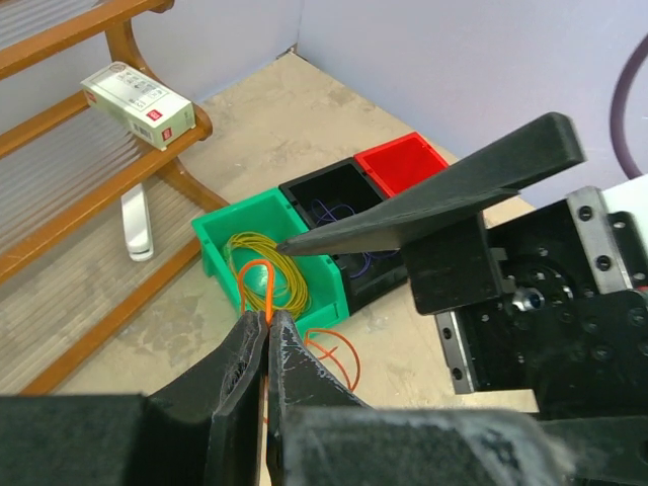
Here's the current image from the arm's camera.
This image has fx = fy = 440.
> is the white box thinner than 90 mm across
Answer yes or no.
yes
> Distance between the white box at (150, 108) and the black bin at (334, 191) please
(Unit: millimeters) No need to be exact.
about 274 mm
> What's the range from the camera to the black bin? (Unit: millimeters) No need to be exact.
about 616 mm
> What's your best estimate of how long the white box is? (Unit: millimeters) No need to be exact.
about 118 mm
